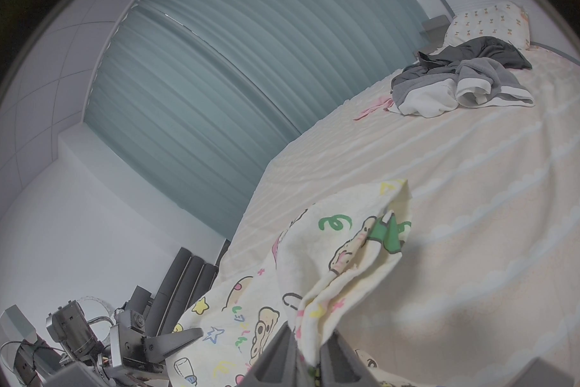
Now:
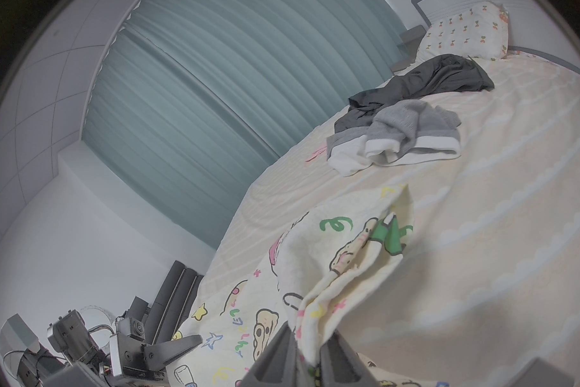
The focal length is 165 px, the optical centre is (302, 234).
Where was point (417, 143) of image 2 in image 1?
[502, 90]
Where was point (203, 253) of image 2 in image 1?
[211, 240]
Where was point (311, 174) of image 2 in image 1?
[373, 125]
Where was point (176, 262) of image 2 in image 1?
[182, 250]
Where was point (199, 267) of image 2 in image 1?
[206, 254]
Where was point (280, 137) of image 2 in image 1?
[302, 114]
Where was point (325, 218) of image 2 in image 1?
moved
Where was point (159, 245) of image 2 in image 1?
[164, 230]
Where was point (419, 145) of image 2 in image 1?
[504, 92]
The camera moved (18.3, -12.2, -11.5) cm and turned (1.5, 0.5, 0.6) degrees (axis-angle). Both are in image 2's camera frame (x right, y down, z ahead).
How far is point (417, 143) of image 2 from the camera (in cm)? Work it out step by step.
Match in image 1: (502, 90)
Lens distortion: too large to triangulate
Depth by eye ≈ 23.7 cm
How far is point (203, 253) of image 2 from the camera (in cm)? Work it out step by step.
Match in image 1: (211, 240)
Lens distortion: too large to triangulate
Depth by eye ≈ 216.3 cm
